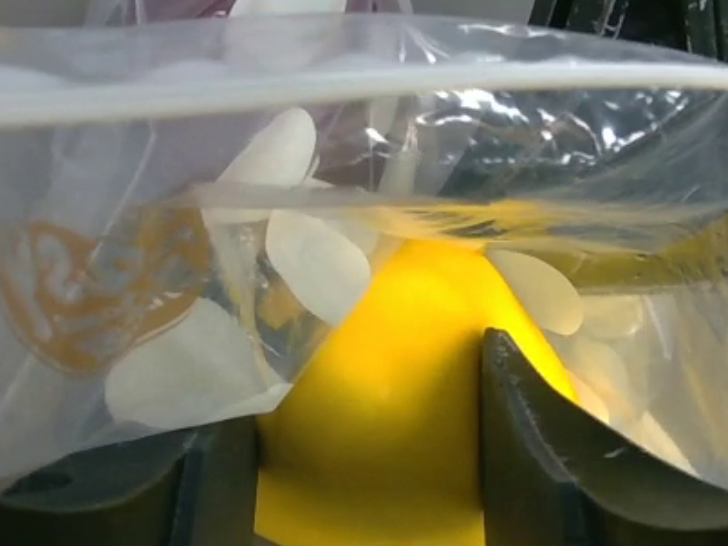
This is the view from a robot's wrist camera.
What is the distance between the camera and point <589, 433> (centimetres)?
9.1 centimetres
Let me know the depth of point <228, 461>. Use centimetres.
11.6 centimetres
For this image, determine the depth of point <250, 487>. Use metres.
0.136 metres
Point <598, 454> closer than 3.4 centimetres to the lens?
Nope
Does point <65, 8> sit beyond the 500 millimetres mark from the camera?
Nope
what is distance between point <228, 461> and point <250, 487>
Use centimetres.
2.2 centimetres
